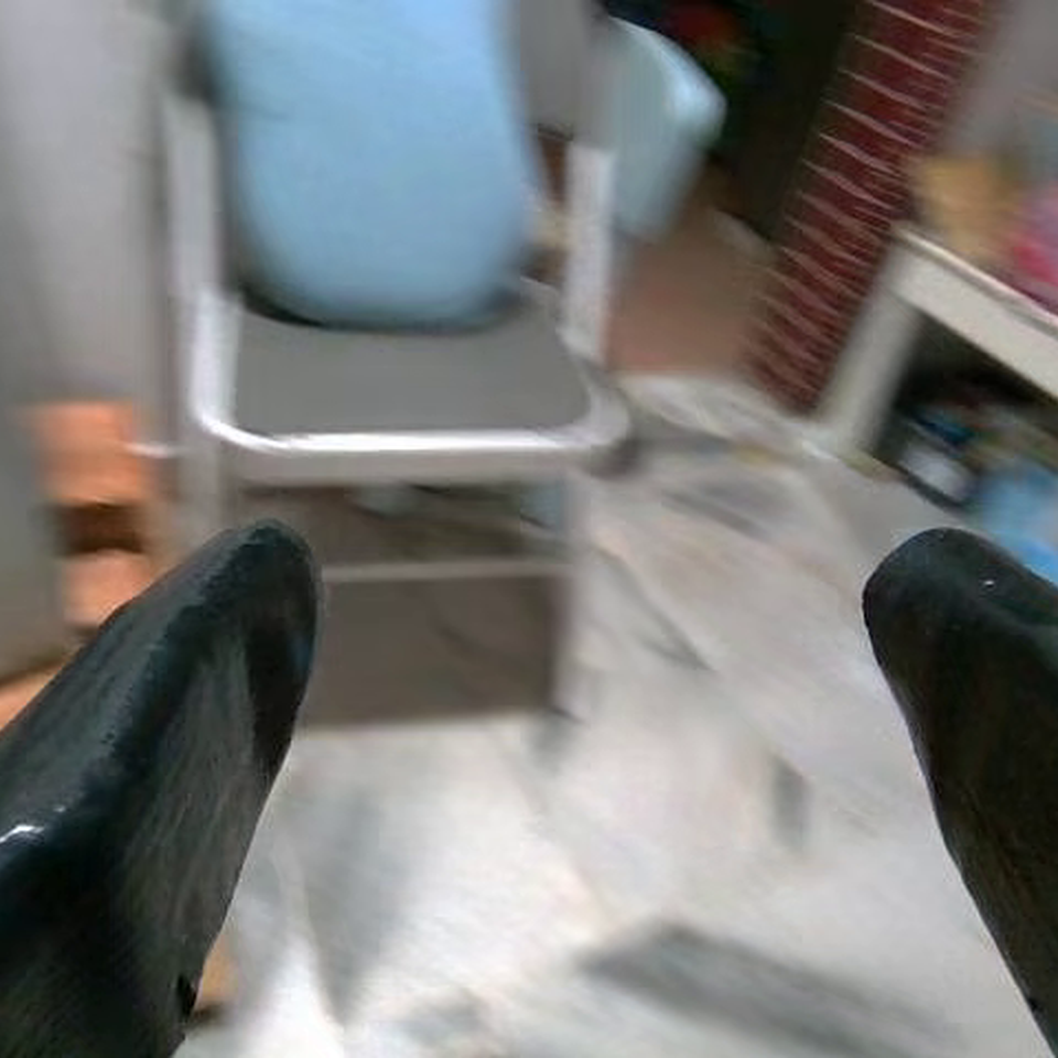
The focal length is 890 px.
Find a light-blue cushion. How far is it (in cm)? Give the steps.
Position in the image: (380, 153)
Opposite edges: (228, 164), (534, 164)
Size in pixels = 534 - 228 = 306 px
Actual size ≈ 30.0 cm
Depth = focal length * actual size / size in pixels = 890 * 30.0 / 306 = 87.3 cm
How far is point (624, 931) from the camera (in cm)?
89.3
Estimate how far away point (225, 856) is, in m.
0.078
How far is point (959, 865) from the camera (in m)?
0.085
